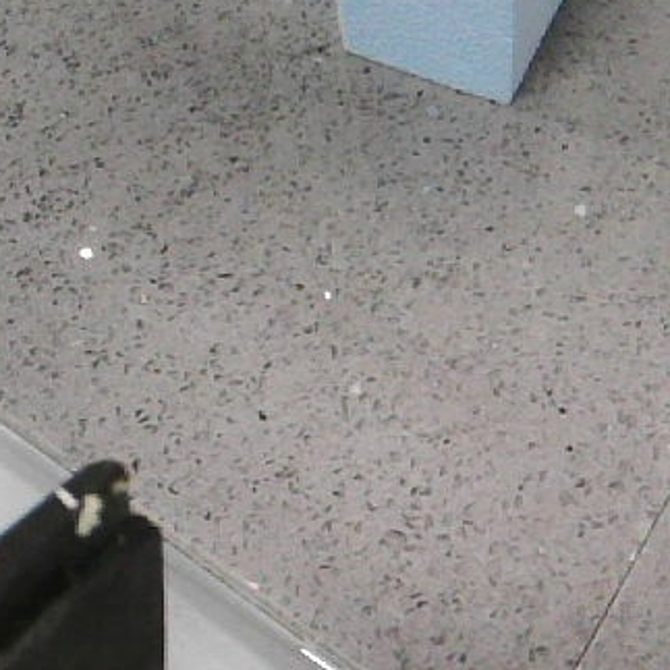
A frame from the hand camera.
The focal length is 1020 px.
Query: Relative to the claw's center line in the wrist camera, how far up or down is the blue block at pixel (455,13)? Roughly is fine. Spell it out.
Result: Up three centimetres.
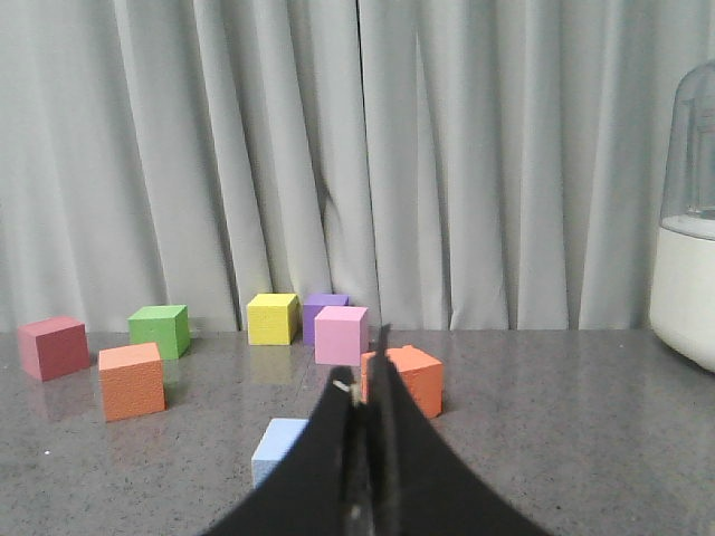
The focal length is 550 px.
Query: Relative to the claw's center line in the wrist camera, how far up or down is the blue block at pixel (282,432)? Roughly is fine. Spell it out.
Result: Down twenty-one centimetres.
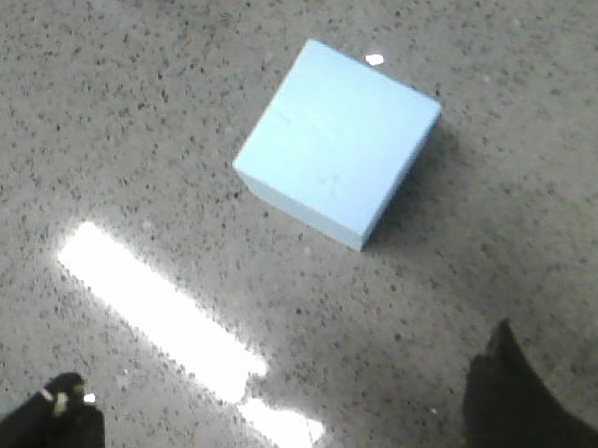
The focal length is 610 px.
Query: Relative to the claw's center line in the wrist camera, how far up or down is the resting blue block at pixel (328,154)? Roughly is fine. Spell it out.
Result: Up two centimetres.
